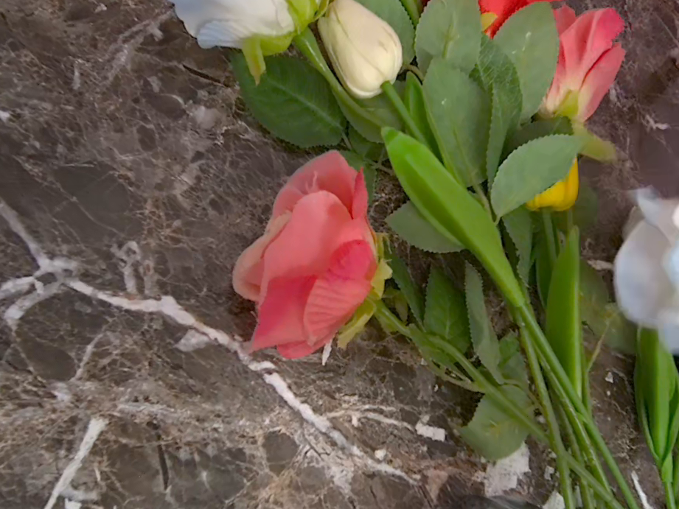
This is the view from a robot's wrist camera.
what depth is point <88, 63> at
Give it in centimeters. Point <88, 63> is at a depth of 22.6 cm.
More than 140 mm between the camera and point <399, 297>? Yes
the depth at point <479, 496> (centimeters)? Point <479, 496> is at a depth of 22.5 cm.
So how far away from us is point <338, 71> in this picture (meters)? Point <338, 71> is at a depth of 0.248 m.
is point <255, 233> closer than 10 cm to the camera No
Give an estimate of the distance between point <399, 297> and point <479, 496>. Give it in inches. distance from point <399, 297> to point <479, 496> is roughly 3.9 in
